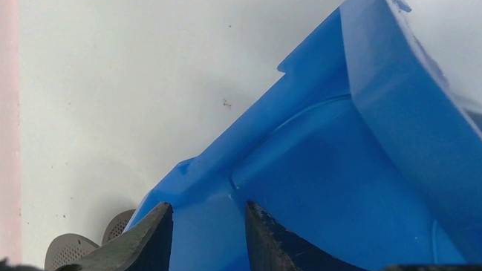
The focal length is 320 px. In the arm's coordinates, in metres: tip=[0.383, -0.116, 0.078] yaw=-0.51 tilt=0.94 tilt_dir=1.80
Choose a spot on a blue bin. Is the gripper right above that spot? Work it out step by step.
Blue bin: at (356, 152)
Where the gripper would land: (268, 186)
Error right in the image ≈ 0.045 m
Error up in the image ≈ 0.024 m
Image right, in the arm's axes = (cos(yaw), sin(yaw)) = (cos(-0.51), sin(-0.51)) = (0.873, -0.488)
Image up, in the arm's axes = (-sin(yaw), cos(yaw)) = (0.488, 0.873)
Move = error right × image right + error up × image up = 0.045 × (0.873, -0.488) + 0.024 × (0.488, 0.873) = (0.051, -0.001) m
New position = tip + move = (0.383, -0.116) + (0.051, -0.001) = (0.434, -0.117) m
Distance to move = √(0.051² + (-0.001)²) = 0.051 m
Lined up (within 0.02 m)? 0.051 ≥ 0.02, so no
